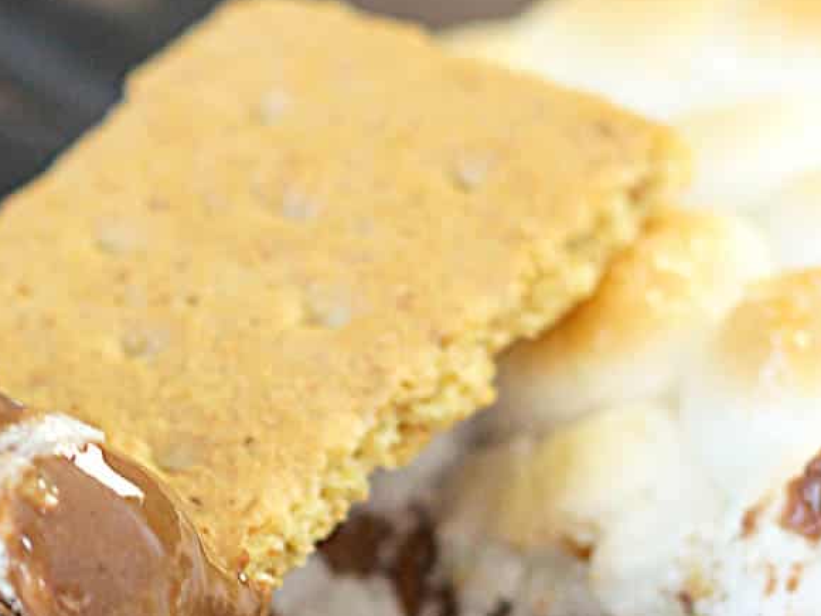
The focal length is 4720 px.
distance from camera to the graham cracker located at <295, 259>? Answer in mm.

Roughly 413 millimeters from the viewpoint.

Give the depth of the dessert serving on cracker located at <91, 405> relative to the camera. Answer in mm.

Roughly 396 millimeters from the viewpoint.

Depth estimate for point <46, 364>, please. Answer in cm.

It's 40.1 centimeters away.

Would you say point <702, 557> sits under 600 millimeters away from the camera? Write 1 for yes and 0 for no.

1

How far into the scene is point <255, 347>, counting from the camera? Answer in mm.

Maybe 402 millimeters.

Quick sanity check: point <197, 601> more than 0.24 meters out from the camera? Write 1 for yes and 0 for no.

1

